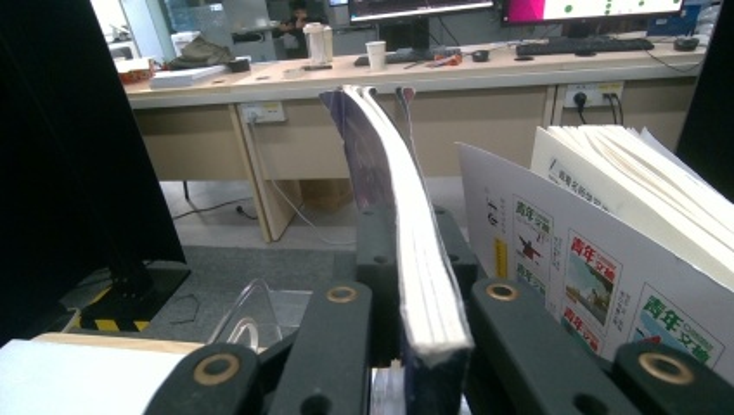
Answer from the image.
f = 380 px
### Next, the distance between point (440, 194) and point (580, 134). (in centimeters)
Around 190.3 cm

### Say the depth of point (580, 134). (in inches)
Around 7.1 in

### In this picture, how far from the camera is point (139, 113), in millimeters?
Around 1568 mm

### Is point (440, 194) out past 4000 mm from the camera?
No

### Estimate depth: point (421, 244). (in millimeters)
Around 78 mm

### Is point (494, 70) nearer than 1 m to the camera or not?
No

